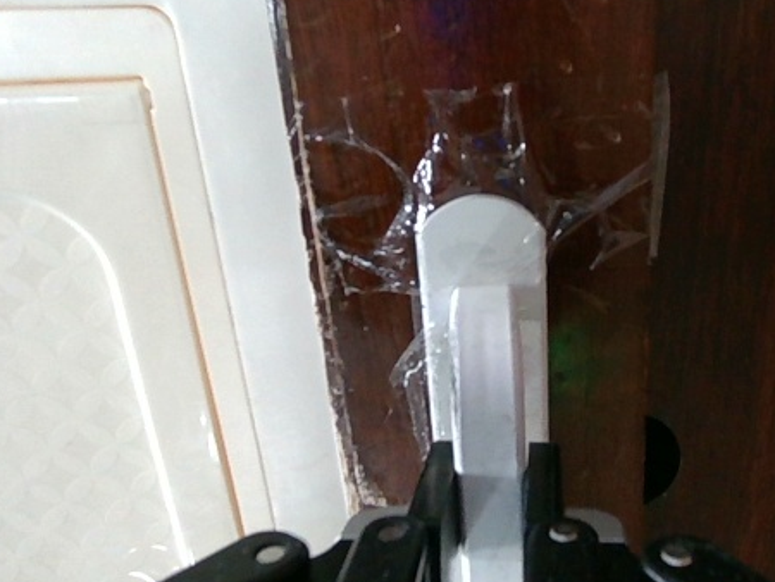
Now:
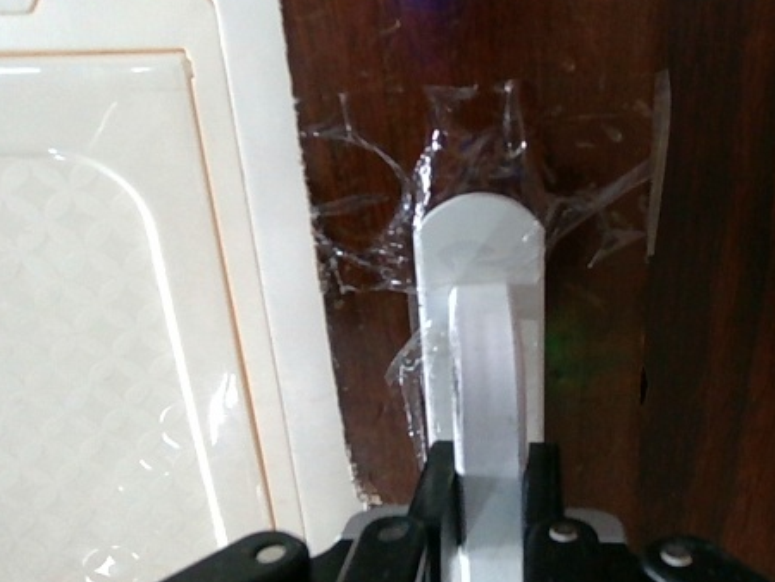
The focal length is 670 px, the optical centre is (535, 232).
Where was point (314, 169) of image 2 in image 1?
moved
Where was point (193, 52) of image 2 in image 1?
[152, 79]
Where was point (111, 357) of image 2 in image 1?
[73, 419]
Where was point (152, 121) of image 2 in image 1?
[108, 158]
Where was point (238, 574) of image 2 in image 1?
on the gripper
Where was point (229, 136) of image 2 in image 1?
[195, 175]
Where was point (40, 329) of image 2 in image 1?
out of view
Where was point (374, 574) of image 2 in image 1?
on the gripper
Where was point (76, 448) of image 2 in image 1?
[38, 518]
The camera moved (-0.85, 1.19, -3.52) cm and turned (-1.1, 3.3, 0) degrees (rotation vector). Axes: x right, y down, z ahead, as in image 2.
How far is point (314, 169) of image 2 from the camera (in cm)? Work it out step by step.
In image 1: it moved, so can't triangulate
Estimated depth ≈ 15.3 cm
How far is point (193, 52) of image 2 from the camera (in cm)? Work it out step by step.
In image 1: (152, 79)
Lens distortion: small
Corrected for the turn = (152, 79) rotated by (1.1, -3.3, 0) degrees = (97, 60)
Shift in x = 97 - 193 = -96 px
Pixels from centre = 97 - 535 = -438 px
Depth = (focal length × move right - pixels from centre × move ahead) / shift = (670 × (-0.85) - (-438) × (-3.52)) / (-96) = (-569.5 - 1541.76) / (-96) = -2111.26 / (-96) = 22.0 cm
